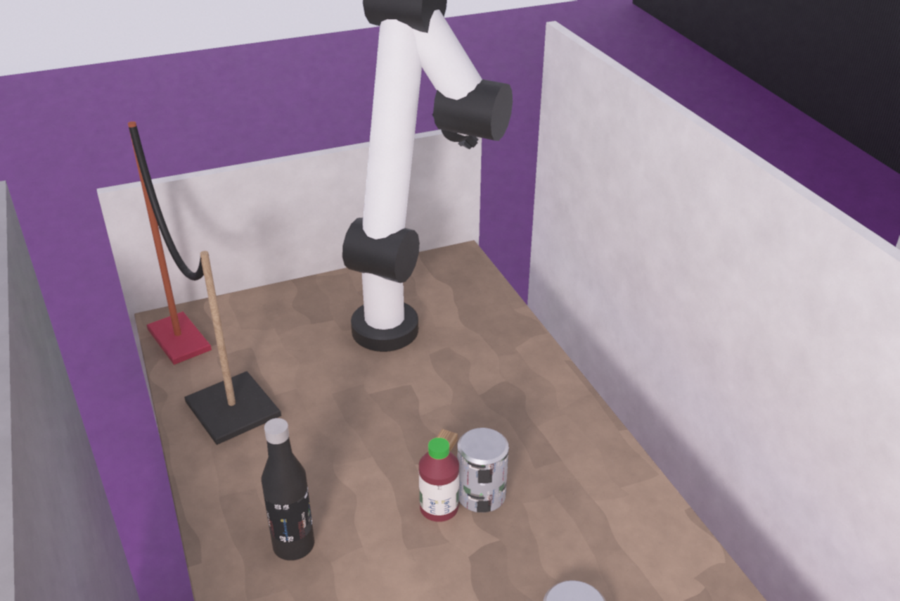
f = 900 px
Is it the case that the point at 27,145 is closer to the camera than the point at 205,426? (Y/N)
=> N
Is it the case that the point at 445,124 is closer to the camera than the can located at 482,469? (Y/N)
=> N
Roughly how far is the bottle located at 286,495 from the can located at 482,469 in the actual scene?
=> 0.28 metres
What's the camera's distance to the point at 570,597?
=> 1.18 metres
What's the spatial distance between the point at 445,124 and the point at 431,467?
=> 0.58 metres
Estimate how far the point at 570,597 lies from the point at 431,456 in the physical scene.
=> 0.27 metres
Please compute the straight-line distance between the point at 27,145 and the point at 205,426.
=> 3.38 metres
